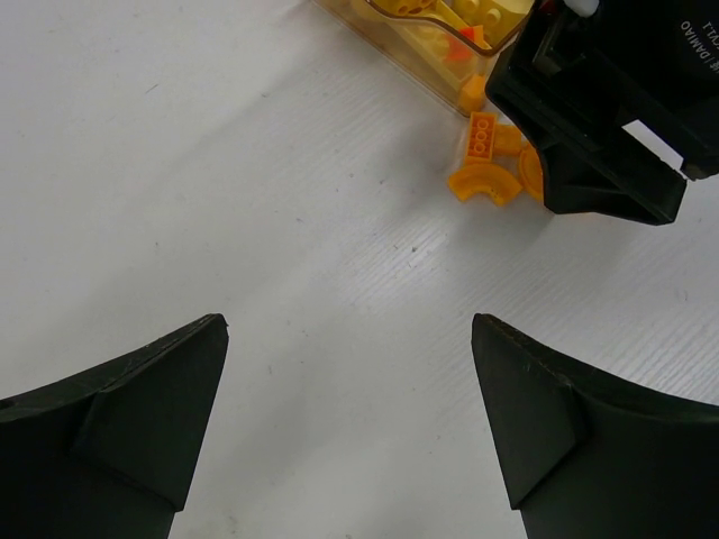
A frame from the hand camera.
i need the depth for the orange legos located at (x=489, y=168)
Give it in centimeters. 26.4 centimeters.
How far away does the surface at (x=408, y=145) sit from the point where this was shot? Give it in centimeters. 28.0 centimeters.
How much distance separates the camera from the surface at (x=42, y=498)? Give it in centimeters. 6.6 centimeters.
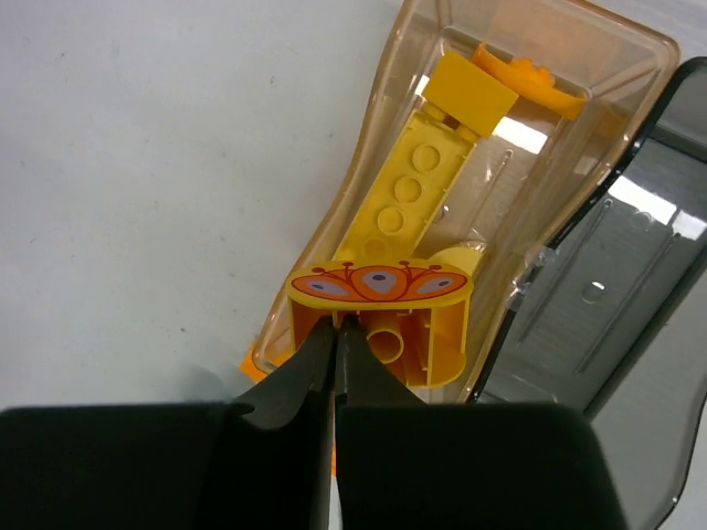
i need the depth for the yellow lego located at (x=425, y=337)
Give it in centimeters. 13.2 centimeters.
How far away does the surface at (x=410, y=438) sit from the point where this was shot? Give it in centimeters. 3.2 centimeters.
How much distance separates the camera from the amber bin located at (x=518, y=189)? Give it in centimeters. 20.0 centimeters.
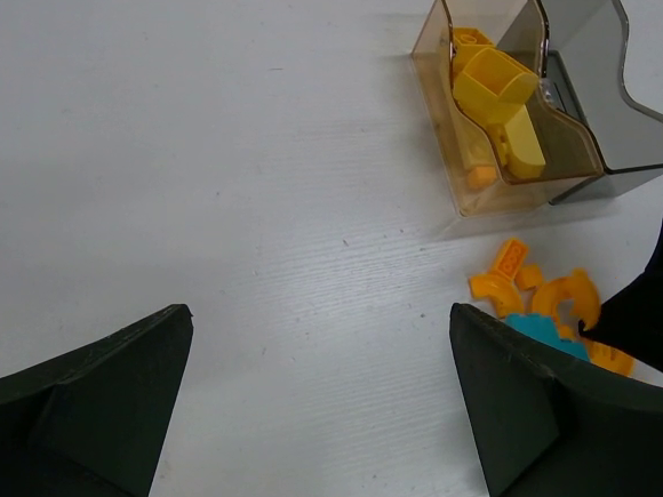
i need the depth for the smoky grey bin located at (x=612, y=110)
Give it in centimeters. 37.4 centimeters.
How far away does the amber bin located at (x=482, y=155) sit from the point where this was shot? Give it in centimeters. 31.3 centimeters.
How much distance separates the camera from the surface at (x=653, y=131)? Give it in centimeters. 34.0 centimeters.
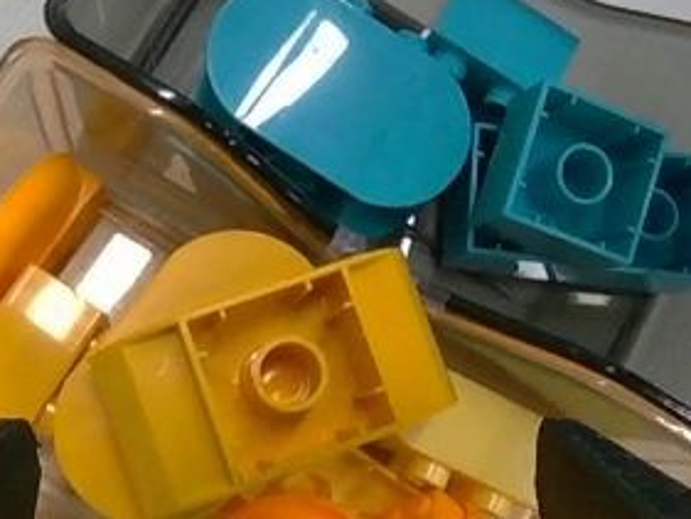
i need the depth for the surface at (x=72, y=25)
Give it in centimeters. 17.4 centimeters.
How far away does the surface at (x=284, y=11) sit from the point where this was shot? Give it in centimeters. 21.4 centimeters.
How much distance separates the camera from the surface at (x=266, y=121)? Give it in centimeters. 20.8 centimeters.
